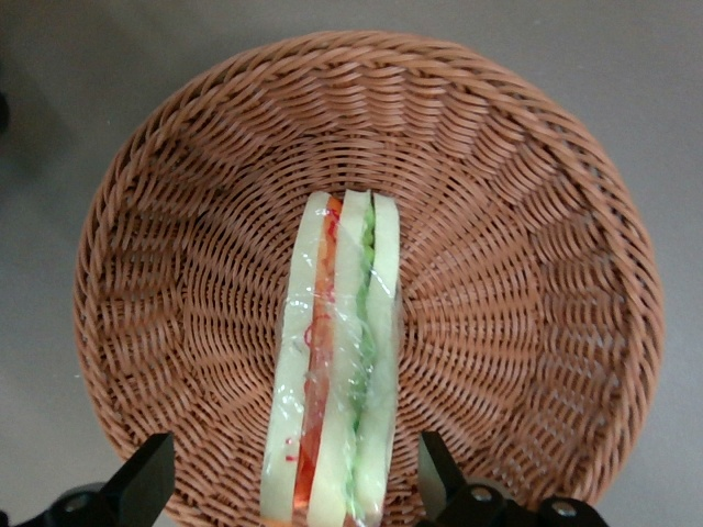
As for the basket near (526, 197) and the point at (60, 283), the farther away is the point at (60, 283).
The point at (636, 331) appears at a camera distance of twenty centimetres.
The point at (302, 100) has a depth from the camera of twenty-one centimetres.
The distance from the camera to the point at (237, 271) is twenty-six centimetres.
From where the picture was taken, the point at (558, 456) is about twenty-three centimetres away.
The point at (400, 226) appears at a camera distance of twenty-four centimetres.
